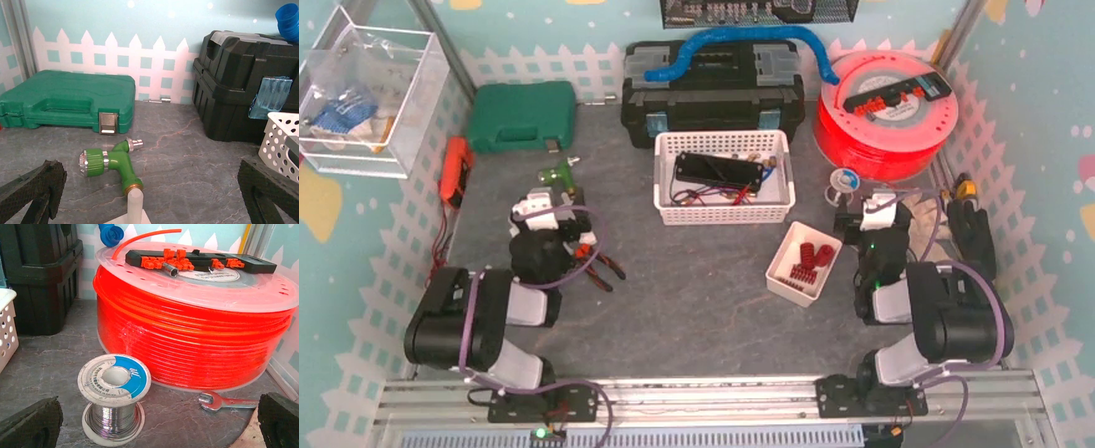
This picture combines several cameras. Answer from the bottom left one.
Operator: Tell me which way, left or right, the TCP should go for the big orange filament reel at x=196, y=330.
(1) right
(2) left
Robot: 1
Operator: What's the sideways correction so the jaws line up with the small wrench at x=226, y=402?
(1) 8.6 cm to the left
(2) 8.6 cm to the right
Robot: 2
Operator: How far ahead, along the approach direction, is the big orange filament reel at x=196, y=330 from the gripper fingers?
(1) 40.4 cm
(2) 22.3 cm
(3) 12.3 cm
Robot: 3
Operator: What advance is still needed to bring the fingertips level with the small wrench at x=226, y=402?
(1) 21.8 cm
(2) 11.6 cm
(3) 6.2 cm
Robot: 2
